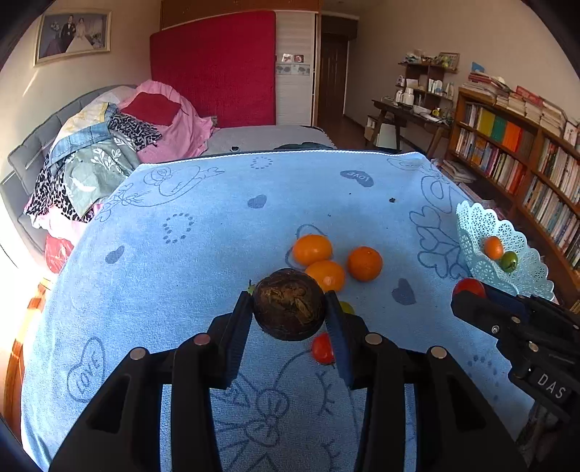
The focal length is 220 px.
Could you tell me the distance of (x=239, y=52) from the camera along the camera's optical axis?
2.074m

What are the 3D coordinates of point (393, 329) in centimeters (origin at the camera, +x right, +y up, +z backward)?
(10.7, -9.0, -19.5)

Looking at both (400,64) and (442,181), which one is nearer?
(442,181)

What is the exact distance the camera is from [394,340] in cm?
18.6

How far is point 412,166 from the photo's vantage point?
1.602 ft

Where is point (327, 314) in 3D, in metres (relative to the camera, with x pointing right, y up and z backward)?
(0.020, -0.038, -0.109)

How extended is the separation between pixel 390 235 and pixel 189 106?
7.043 ft

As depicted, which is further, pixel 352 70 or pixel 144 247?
pixel 352 70

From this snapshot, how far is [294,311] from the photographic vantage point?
0.106m

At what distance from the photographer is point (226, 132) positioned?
189.3 cm

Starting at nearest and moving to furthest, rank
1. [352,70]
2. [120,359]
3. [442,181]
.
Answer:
[120,359] < [442,181] < [352,70]

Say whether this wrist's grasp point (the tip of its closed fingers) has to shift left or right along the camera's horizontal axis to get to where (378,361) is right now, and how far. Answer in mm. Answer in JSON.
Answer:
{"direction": "right", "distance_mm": 32}

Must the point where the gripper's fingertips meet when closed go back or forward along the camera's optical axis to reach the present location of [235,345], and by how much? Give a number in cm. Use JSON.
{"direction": "back", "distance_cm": 4.8}

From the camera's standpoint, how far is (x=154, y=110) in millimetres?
1252

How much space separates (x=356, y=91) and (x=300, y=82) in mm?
1858

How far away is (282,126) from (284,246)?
2.118 metres

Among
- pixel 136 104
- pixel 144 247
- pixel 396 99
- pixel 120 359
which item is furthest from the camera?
pixel 396 99

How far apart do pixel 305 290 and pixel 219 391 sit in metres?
0.125

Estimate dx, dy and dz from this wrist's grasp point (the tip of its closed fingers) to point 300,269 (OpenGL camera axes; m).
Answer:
(0.014, 0.001, -0.124)

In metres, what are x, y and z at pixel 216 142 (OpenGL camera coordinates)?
(-0.594, 0.802, -1.664)

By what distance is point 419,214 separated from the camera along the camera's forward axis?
1.108 ft

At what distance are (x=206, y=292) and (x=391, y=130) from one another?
9.815 ft

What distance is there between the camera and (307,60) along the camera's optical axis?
248.5 centimetres

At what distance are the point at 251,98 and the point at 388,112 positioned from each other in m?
1.814

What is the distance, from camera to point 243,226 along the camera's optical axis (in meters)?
0.304

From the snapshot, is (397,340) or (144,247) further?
(144,247)

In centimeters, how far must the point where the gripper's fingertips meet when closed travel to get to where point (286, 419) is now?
10.8
